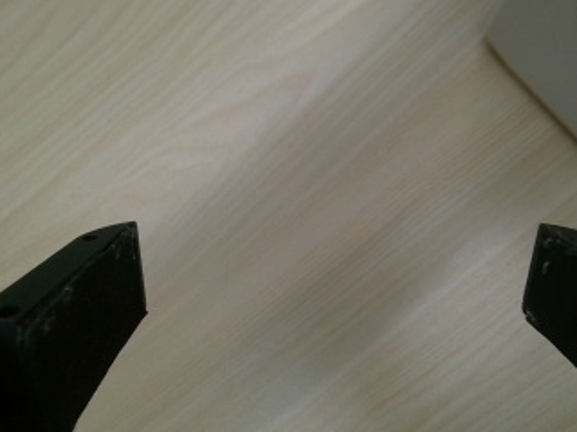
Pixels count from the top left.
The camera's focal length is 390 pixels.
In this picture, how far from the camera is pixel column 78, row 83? 231 mm
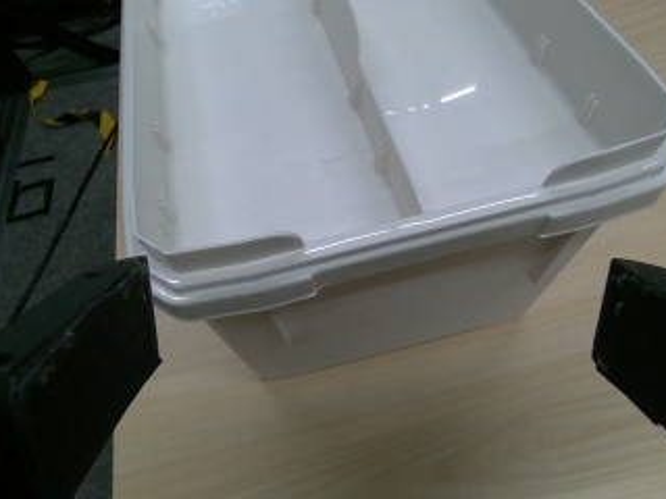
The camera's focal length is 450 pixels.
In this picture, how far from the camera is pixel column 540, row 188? 136 mm
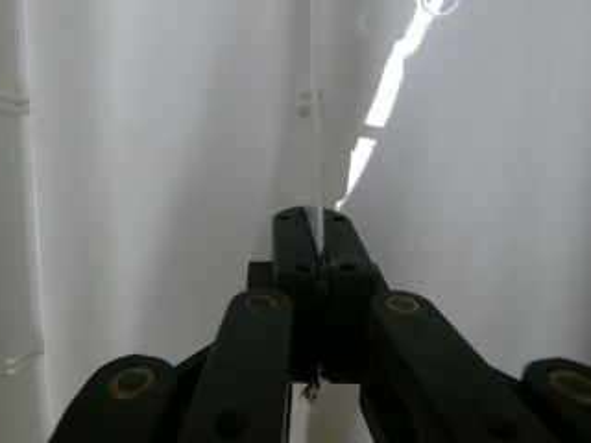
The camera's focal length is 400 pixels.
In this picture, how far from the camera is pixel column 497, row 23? 141 mm
